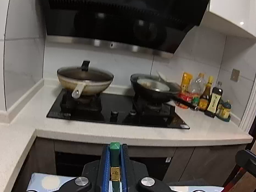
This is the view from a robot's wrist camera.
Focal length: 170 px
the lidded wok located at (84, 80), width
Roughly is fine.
Approximately 18 centimetres.
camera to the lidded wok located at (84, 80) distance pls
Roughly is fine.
Maybe 81 centimetres.
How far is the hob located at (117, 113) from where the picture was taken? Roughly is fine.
It's roughly 84 centimetres from the lens.
